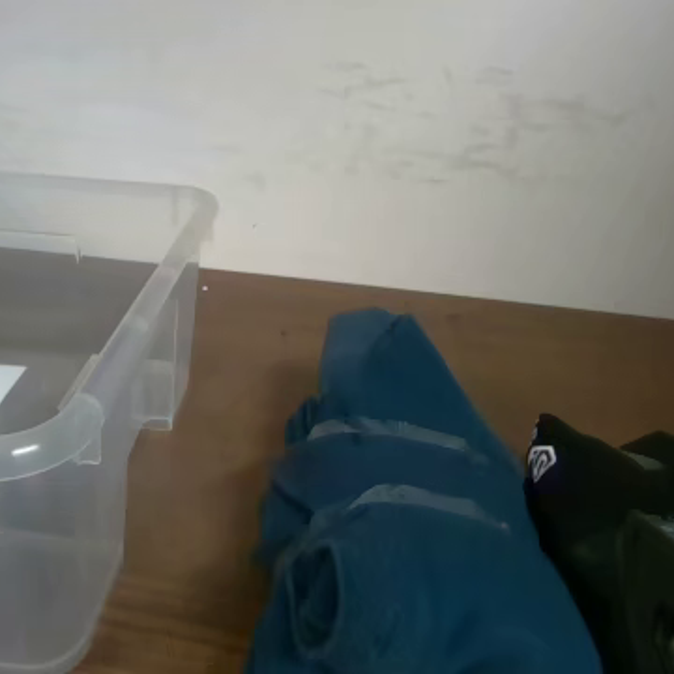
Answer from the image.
Q: For alignment with the teal garment at pixel (420, 588), would you move the gripper left or right?
A: right
Q: State the distance between the gripper fingertips and the larger black garment at pixel (594, 483). Measure in meters. No need to be exact. Just the number.
A: 0.26
Q: Advance the TCP 0.05 metres along its approach direction: would it remain short of the teal garment at pixel (420, 588)?
A: yes
Q: How much up-down offset separates the teal garment at pixel (420, 588) from the TCP's approach line in the tool frame (meters)? No need to be exact. Just the number. Use signs: + is up.
A: -0.09
